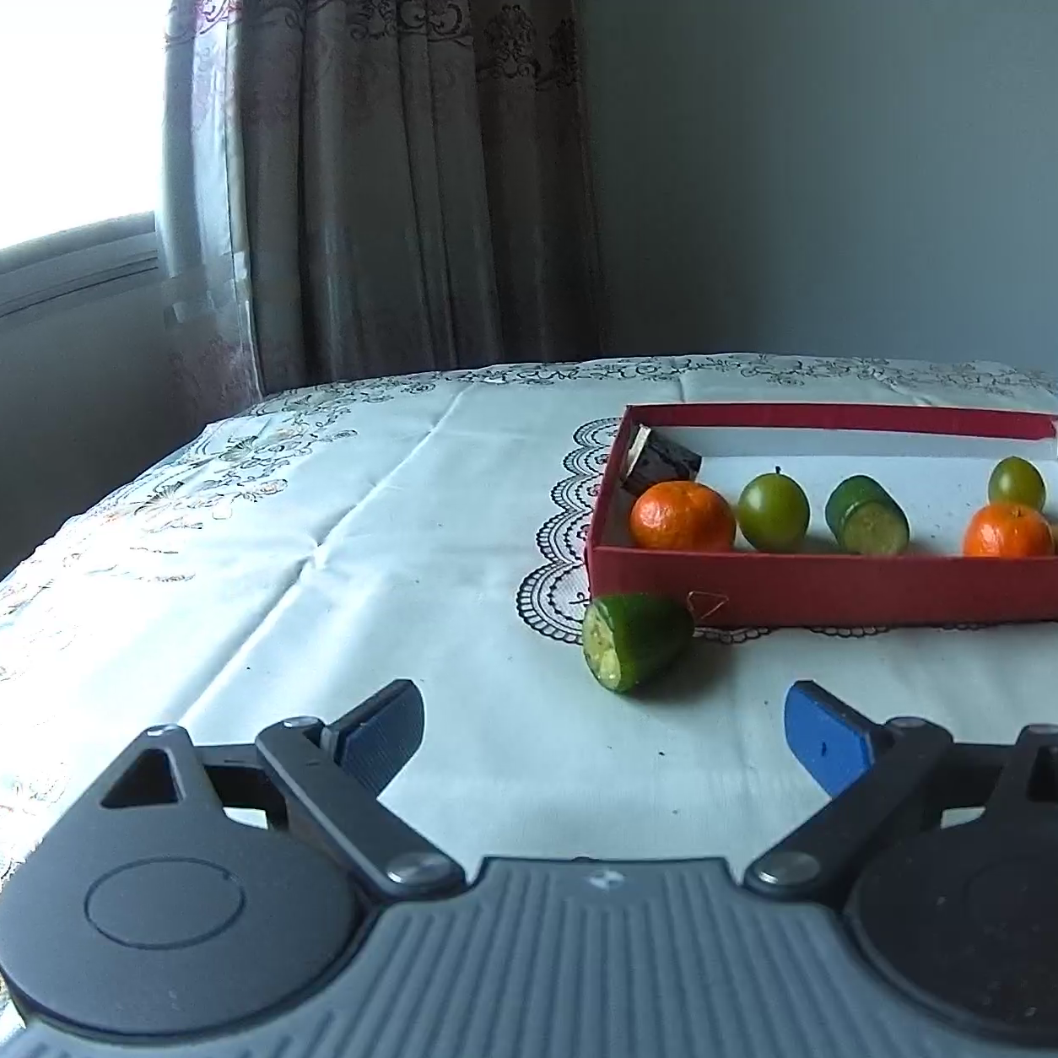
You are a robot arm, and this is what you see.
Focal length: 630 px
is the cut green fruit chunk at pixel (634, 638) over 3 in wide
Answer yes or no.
No.

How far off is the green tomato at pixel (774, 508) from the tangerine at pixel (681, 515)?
1.8 in.

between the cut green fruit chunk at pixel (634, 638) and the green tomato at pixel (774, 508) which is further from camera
The green tomato.

